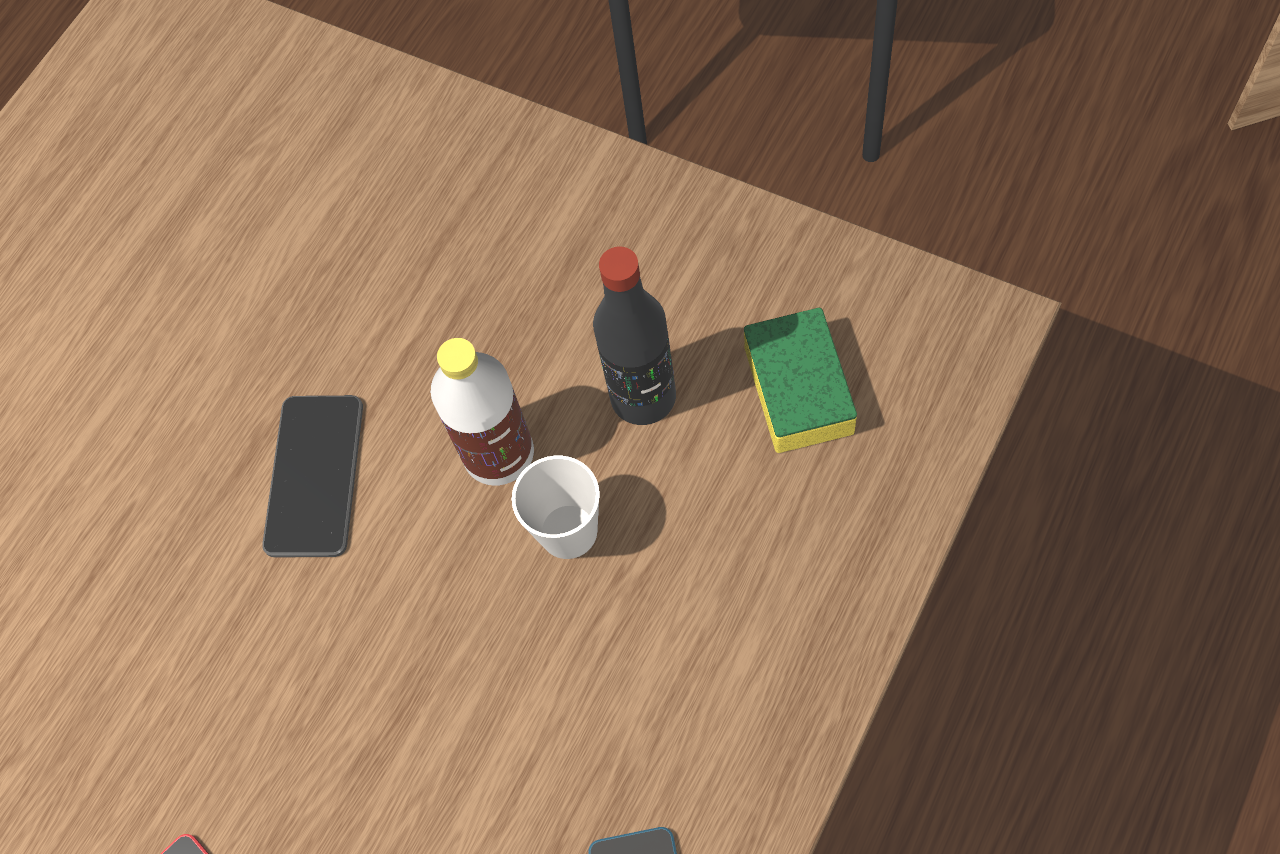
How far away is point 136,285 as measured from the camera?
1.400 metres

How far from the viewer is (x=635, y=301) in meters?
1.126

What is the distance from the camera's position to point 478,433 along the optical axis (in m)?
1.180

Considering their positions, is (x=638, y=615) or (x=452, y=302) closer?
(x=638, y=615)

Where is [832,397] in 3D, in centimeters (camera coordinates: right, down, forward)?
(16.6, -2.5, 124.5)

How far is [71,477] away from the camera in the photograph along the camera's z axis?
4.331 ft

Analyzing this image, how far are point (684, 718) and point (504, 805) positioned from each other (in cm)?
16.1

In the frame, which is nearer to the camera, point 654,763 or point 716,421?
point 654,763

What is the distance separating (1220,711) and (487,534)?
1163 millimetres

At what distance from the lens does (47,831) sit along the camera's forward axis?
1187 mm

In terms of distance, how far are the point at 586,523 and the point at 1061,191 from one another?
4.572 ft

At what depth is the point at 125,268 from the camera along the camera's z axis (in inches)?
55.50

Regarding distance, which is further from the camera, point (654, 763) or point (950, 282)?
point (950, 282)

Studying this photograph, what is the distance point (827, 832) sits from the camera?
190.8 cm

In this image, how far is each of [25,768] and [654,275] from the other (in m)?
0.696

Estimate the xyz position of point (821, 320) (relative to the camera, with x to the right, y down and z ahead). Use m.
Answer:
(0.160, -0.094, 1.277)

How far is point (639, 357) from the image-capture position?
3.856 ft
